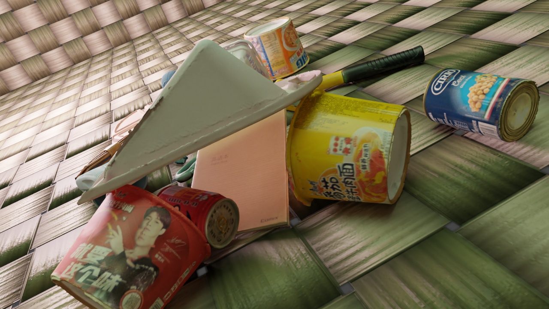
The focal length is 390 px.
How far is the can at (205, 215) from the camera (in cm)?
48.4
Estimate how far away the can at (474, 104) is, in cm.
49.7
